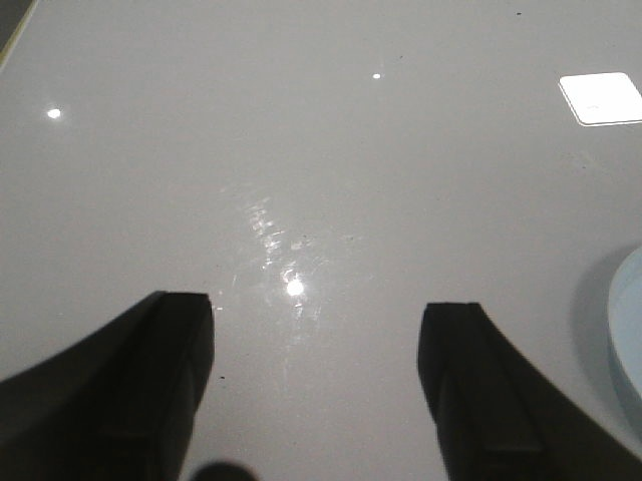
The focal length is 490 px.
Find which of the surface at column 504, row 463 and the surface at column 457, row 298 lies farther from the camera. The surface at column 457, row 298.
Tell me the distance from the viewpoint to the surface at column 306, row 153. 47.2 cm.
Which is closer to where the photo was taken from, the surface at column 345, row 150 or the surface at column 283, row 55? The surface at column 345, row 150.
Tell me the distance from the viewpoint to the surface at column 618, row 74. 51.7 cm.
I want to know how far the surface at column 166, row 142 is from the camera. 49.3 cm.
